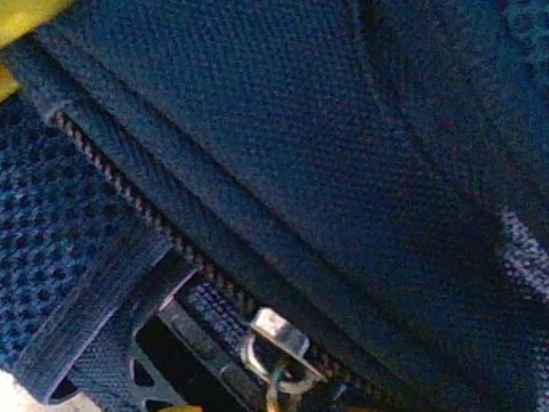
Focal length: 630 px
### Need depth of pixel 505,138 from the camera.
I'd estimate 5.8 centimetres.

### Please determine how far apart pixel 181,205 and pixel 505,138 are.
My estimate is 3.8 centimetres.

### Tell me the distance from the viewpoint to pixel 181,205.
I'd estimate 7.6 centimetres.

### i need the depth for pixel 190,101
Somewhere near 7.0 centimetres.

